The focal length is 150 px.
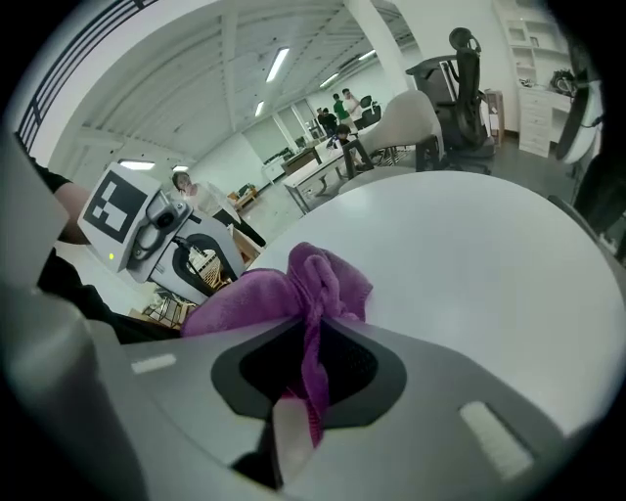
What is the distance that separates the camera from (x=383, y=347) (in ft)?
0.197

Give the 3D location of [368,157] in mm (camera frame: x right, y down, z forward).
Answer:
(376, -602, 871)

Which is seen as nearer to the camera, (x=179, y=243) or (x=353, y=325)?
(x=353, y=325)

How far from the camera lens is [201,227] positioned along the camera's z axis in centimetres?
15.0

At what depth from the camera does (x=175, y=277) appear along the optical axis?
13.0 cm

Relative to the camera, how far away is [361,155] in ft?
2.903

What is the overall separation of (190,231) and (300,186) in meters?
1.353

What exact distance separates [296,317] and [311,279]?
30 mm

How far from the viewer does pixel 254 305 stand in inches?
4.22

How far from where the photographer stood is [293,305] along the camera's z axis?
0.106m

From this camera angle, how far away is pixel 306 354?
10.0cm

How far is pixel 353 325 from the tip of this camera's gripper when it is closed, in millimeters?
39

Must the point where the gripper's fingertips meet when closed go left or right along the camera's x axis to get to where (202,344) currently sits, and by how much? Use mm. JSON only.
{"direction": "left", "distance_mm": 46}

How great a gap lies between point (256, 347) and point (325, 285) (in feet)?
0.206

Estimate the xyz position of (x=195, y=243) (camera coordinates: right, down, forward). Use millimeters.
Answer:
(-139, -4, 149)

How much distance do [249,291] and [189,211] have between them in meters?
0.119

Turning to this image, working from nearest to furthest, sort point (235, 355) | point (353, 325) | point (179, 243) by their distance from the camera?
point (235, 355)
point (353, 325)
point (179, 243)

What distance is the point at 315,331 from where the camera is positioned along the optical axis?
0.329 ft

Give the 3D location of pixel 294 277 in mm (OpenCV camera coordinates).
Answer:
(-13, 23, 109)

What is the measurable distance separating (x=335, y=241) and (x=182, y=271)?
0.649 ft

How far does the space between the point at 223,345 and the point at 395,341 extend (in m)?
0.088

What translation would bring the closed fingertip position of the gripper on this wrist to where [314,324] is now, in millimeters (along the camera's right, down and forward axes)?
(9, 4, -6)

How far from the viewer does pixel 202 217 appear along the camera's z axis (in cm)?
15.0

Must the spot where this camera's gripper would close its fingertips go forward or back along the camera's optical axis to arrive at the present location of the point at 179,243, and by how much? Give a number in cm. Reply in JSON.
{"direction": "forward", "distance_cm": 2.9}

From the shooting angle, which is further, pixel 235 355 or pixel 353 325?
pixel 353 325

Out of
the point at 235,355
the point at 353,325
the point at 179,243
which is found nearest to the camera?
the point at 235,355

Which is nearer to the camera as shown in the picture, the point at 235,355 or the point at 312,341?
the point at 235,355
